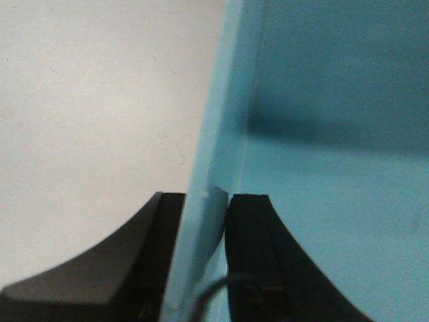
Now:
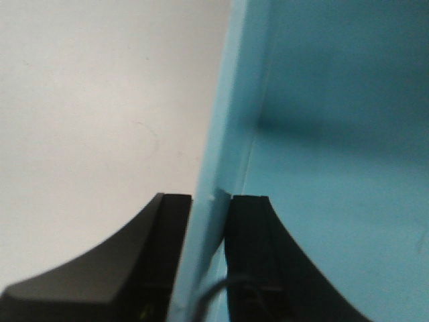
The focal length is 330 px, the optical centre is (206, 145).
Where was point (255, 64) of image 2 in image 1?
[253, 70]
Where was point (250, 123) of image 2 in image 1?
[247, 124]
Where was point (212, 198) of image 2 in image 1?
moved
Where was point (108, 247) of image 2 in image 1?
on the gripper
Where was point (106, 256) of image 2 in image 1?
on the gripper
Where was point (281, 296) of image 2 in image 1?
on the gripper
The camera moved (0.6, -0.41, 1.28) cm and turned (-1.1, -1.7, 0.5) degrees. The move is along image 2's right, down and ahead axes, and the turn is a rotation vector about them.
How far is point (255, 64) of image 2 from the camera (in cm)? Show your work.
In image 1: (253, 70)
Lens distortion: small
Without the rotation = (253, 70) rotated by (1.1, 1.7, -0.5) degrees = (263, 62)
Parallax in x = 263 - 255 = 8 px, too small to triangulate
Estimated depth ≈ 17.7 cm
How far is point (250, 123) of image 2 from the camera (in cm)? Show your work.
In image 1: (247, 124)
Lens distortion: small
Without the rotation = (247, 124) rotated by (1.1, 1.7, -0.5) degrees = (257, 117)
Parallax in x = 257 - 250 = 7 px, too small to triangulate
Estimated depth ≈ 18.8 cm
